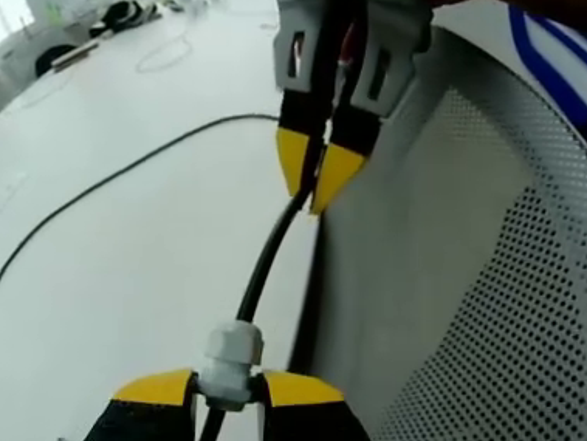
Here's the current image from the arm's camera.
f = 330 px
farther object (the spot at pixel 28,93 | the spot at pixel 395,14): spot at pixel 28,93
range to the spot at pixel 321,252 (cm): 34.0
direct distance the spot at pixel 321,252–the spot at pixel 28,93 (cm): 122.7
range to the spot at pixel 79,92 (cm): 72.8
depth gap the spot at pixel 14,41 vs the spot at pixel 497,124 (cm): 176.7
